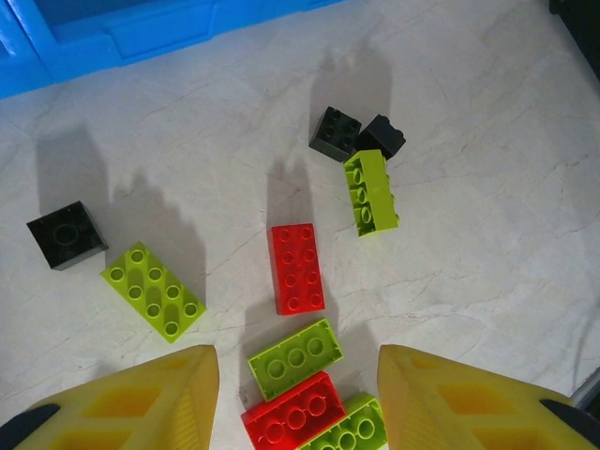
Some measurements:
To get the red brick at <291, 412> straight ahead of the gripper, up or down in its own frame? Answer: down
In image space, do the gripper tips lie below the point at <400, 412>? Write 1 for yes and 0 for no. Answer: 0
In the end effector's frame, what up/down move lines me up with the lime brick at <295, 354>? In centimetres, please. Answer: down by 12.5
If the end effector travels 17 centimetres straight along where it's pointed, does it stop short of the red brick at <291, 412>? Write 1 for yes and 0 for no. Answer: 0
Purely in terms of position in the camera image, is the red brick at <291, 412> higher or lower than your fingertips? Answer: lower
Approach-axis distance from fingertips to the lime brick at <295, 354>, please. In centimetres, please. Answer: 12.8
